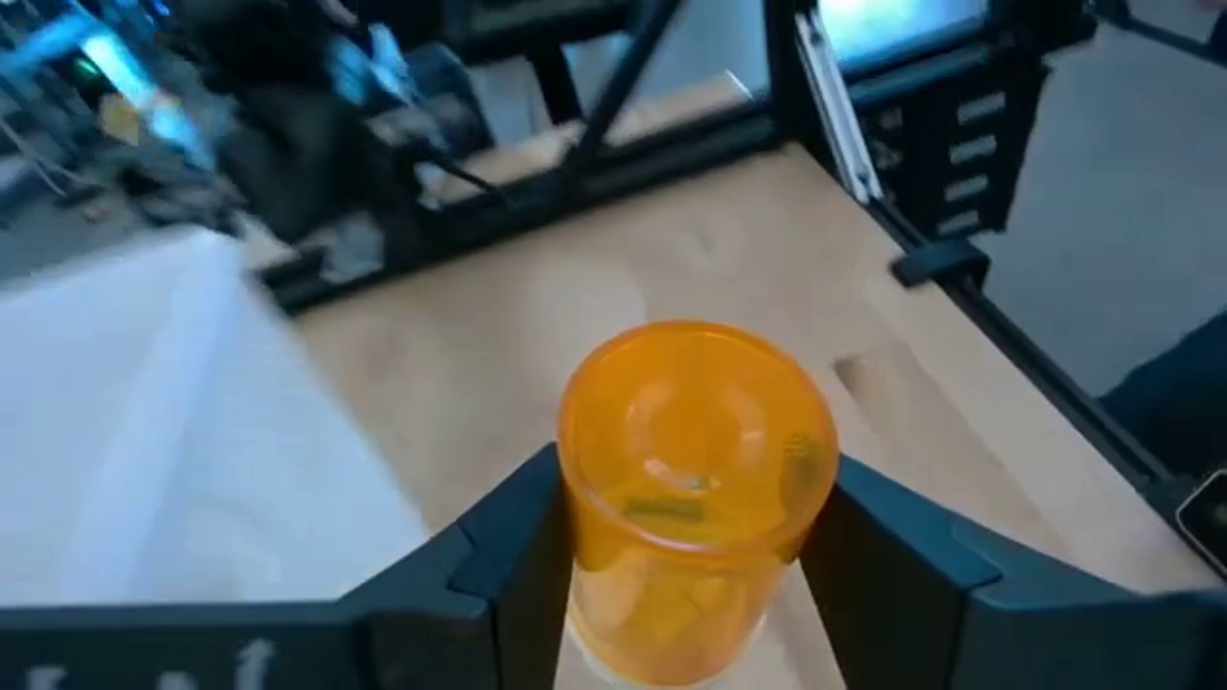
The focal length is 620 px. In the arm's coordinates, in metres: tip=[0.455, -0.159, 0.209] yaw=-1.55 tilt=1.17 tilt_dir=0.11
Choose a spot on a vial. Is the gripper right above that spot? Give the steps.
Vial: pixel (700, 478)
Spot straight below the gripper: (676, 459)
Offset right in the picture ≈ 0.005 m
Offset up in the picture ≈ -0.013 m
Picture right, in the arm's axes = (cos(yaw), sin(yaw)) = (cos(-1.55), sin(-1.55)) = (0.021, -1.000)
Picture up, in the arm's axes = (-sin(yaw), cos(yaw)) = (1.000, 0.021)
Move = offset right × picture right + offset up × picture up = 0.005 × (0.021, -1.000) + (-0.013) × (1.000, 0.021) = (-0.013, -0.005) m
Goal = tip + move = (0.455, -0.159) + (-0.013, -0.005) = (0.442, -0.164) m
Distance to move = √((-0.013)² + (-0.005)²) = 0.014 m
Lined up (within 0.02 m)? 0.014 < 0.02, so yes
